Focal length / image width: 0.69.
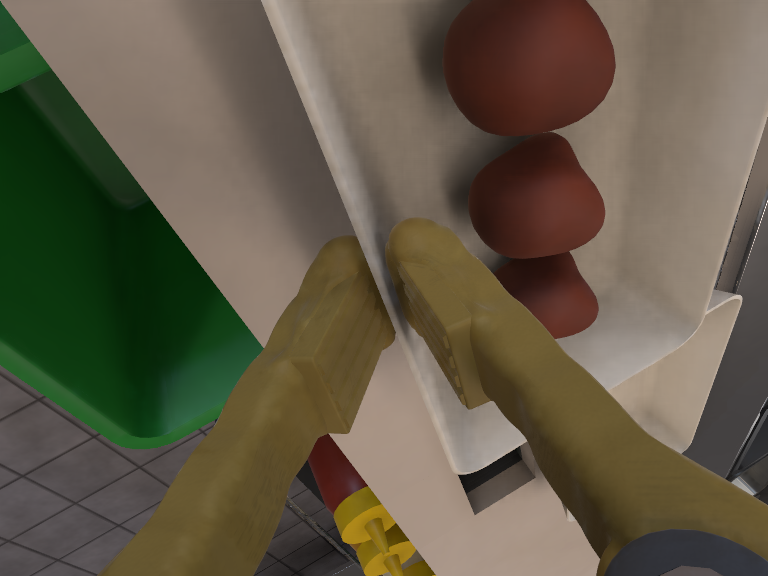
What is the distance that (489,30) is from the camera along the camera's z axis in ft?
0.341

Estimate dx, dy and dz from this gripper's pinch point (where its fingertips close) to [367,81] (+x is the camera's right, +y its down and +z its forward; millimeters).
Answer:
(-6, -44, -13)

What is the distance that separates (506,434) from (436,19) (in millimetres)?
143

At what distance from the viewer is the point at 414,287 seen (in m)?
0.111

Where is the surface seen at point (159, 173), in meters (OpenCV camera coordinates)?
(-0.061, -0.031, 0.146)

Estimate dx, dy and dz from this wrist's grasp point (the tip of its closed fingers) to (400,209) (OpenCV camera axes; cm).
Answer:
(0.3, -1.8, 1.5)

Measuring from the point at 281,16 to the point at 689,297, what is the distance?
181 millimetres

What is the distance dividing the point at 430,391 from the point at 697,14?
0.120 meters

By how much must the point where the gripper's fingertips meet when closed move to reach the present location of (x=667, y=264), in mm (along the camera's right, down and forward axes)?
(100, -5, 57)

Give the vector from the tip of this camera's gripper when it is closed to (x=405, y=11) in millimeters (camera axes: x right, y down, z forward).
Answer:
(3, -56, -20)

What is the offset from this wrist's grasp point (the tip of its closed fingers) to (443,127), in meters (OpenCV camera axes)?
(0.013, -0.038, 0.004)

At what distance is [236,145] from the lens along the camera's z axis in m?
0.150

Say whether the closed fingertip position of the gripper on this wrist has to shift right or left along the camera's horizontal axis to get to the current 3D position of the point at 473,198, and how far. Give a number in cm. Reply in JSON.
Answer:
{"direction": "right", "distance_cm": 2.2}

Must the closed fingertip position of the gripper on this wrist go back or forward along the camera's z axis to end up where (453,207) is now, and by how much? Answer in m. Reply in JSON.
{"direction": "forward", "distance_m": 0.023}

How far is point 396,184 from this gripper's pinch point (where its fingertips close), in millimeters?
26

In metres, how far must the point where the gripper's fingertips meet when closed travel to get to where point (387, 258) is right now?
0.013

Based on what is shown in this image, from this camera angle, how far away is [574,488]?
72 mm

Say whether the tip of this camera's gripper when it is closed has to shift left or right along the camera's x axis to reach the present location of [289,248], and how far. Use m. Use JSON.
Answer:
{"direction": "left", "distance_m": 0.034}

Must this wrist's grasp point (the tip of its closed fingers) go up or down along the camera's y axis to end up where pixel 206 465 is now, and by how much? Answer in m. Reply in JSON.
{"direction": "down", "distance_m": 0.032}

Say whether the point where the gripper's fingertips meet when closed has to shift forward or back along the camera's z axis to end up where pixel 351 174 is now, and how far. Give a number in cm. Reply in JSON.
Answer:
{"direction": "back", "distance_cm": 3.0}
